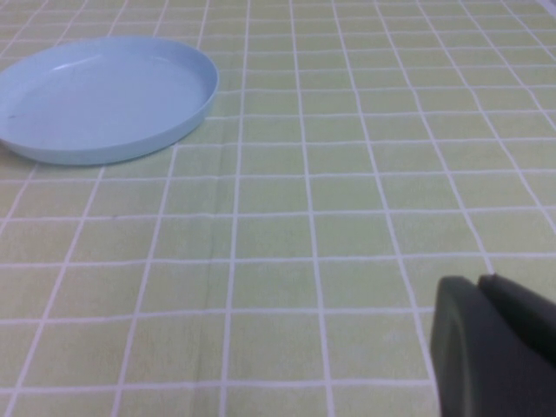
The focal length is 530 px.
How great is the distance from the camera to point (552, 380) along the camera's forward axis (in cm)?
7.1

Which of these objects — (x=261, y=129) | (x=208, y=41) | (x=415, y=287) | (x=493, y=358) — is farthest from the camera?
(x=208, y=41)

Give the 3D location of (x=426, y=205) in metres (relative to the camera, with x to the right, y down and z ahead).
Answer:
(0.098, -0.009, 0.342)

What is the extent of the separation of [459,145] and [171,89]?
0.805 feet

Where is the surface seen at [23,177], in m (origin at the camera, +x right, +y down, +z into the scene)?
(-0.179, -0.030, 0.375)

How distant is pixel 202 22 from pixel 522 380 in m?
0.58

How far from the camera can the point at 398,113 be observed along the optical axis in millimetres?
429

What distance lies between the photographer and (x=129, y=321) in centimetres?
27.8

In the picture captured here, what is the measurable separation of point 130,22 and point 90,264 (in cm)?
37.7

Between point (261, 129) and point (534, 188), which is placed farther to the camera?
point (261, 129)

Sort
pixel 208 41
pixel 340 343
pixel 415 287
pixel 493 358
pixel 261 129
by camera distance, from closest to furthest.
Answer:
1. pixel 493 358
2. pixel 340 343
3. pixel 415 287
4. pixel 261 129
5. pixel 208 41

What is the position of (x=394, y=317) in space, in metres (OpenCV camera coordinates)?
(0.062, 0.051, 0.276)

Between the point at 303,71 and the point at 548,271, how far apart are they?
0.931 ft

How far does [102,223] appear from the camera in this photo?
336 millimetres

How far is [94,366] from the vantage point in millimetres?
258

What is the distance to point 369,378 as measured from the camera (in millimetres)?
249

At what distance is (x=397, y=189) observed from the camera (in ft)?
1.17

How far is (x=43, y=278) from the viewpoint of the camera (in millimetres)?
302

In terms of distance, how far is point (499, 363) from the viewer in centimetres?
7.6

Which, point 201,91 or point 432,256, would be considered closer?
point 432,256

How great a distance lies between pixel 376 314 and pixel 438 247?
6.6cm

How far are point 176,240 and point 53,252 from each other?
7.3 centimetres

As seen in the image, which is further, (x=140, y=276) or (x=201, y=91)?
(x=201, y=91)
